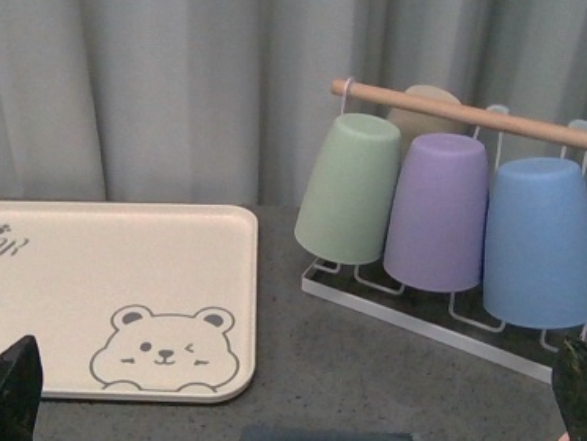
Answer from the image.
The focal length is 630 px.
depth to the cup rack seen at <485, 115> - 501 mm
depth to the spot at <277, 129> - 694 mm
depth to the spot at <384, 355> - 514 mm
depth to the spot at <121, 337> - 508 mm
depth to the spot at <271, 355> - 505 mm
